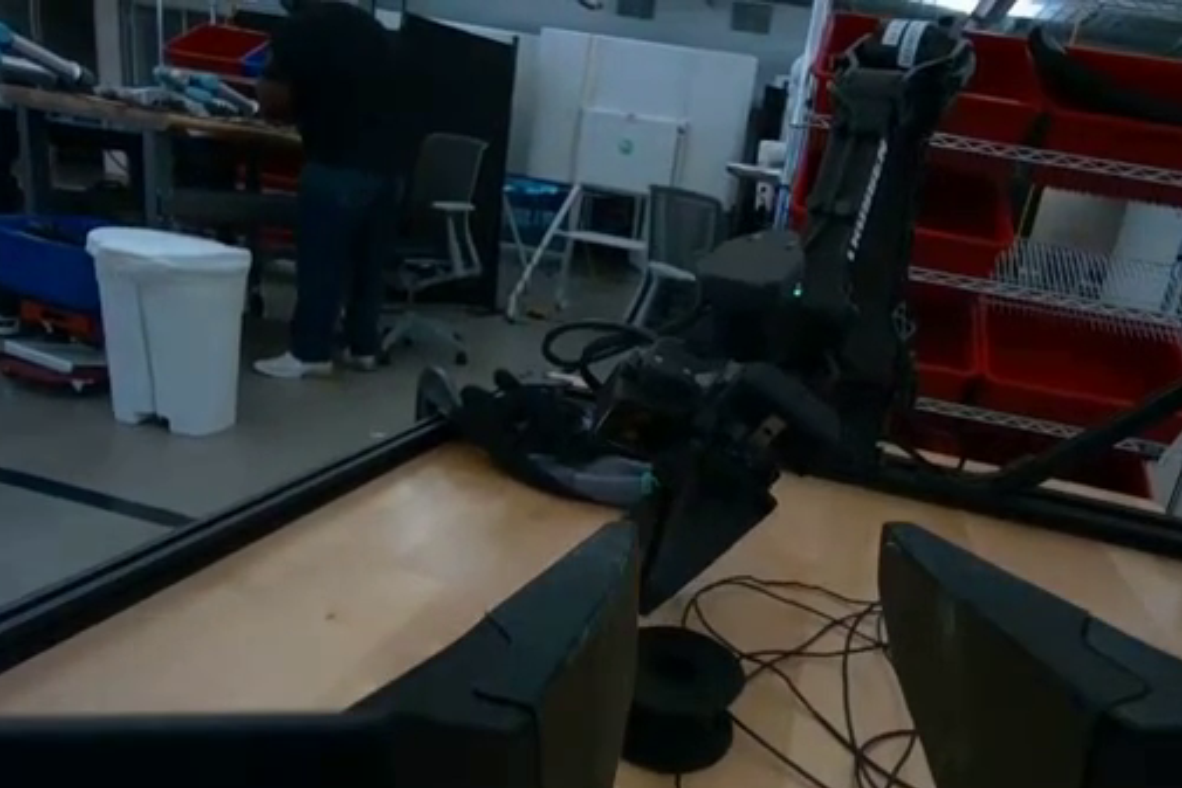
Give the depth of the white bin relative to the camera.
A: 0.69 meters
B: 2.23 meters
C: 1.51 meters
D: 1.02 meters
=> B
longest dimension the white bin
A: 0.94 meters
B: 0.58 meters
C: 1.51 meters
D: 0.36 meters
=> B
